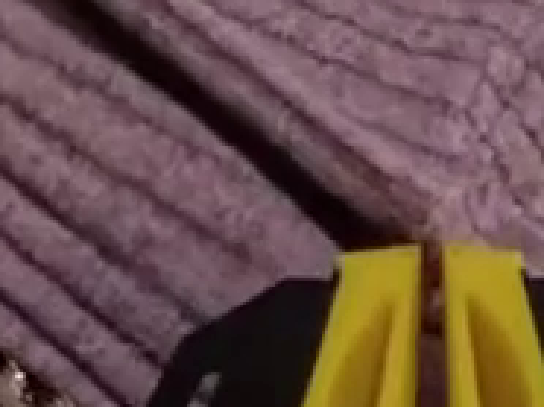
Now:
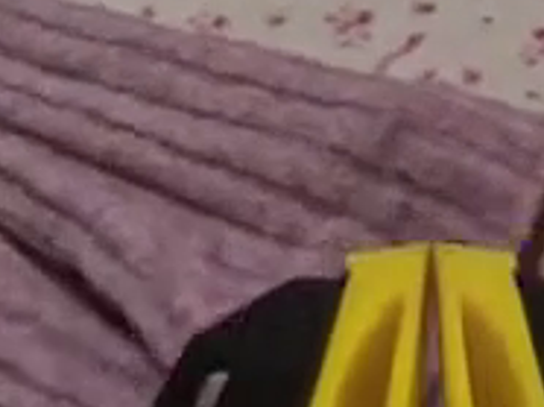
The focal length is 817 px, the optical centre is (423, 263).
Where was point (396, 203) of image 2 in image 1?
out of view
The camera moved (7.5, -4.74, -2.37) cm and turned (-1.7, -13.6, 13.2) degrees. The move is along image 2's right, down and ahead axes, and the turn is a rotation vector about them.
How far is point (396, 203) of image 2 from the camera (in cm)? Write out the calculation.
Same point in image 1: out of view, so can't triangulate
Estimated depth ≈ 22.0 cm
